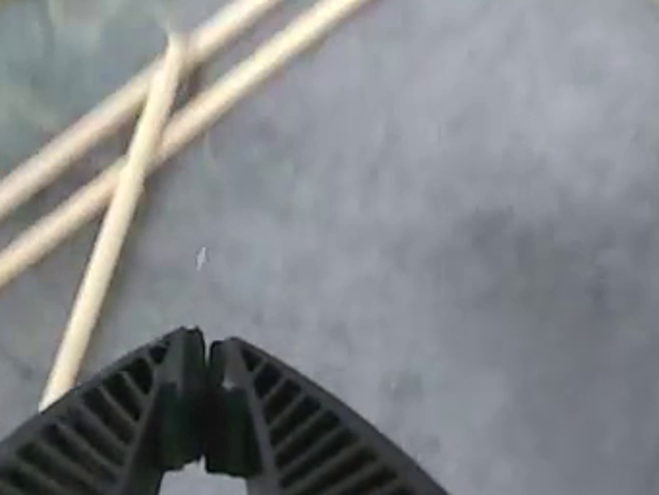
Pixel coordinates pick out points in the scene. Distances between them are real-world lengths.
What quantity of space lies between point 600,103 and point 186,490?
0.139m

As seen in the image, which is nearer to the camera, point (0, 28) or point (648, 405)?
point (648, 405)

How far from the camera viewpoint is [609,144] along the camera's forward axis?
0.723 feet

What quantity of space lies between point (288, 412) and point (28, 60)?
0.540ft

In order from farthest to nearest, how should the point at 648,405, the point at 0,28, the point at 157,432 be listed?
the point at 0,28
the point at 648,405
the point at 157,432

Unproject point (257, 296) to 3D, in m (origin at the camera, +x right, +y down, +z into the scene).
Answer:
(-0.018, 0.013, 0.223)

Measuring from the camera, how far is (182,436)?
117 millimetres

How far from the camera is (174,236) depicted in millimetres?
227

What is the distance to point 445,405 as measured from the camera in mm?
215

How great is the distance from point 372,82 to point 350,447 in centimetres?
13.8

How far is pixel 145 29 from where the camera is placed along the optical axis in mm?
236

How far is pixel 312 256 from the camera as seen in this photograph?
8.79 inches

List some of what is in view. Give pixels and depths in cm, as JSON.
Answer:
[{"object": "crossed chopstick", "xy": [120, 207], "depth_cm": 22.7}]

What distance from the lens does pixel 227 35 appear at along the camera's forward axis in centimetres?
23.3

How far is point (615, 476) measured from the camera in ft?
0.689

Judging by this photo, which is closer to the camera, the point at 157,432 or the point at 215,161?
the point at 157,432

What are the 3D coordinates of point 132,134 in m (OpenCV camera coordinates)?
(-0.053, -0.030, 0.232)

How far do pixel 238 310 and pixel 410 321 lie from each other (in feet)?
0.141
